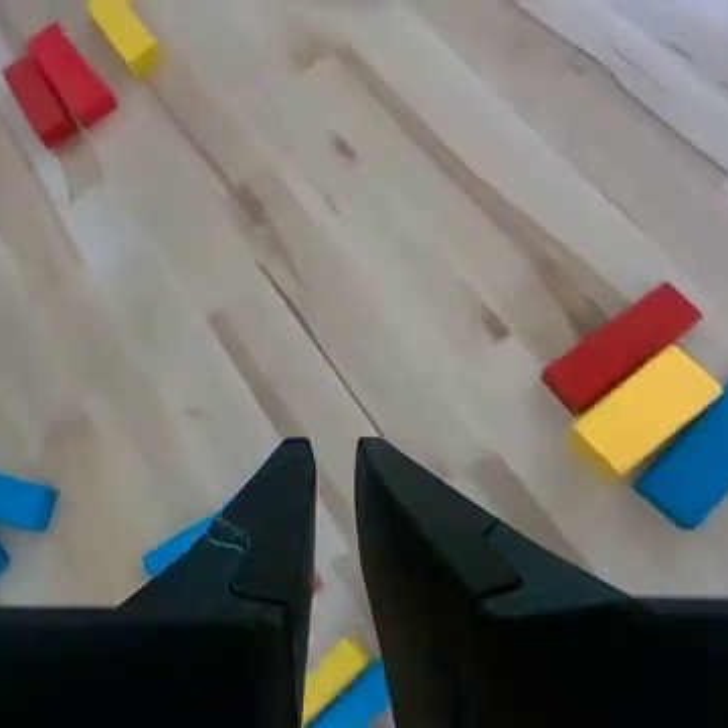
- Describe the move, relative to the hand, that would put the fingertips at the blue rectangular block seen at (1, 498). [inches]
= 6.6 to the left / 5.7 down / 8.5 forward
- Along the approach direction, how far is the yellow block seen at (666, 393) past the fingertips (inches)?
= 6.7
- What's the approach distance from the fingertips to the red block seen at (658, 320) (inches)?
= 8.2
- Which way to the red block seen at (658, 320) from the tool tip, left or right?
= right
- left/right distance from the fingertips to the yellow block seen at (666, 393)
[inches]
= 6.2 to the right
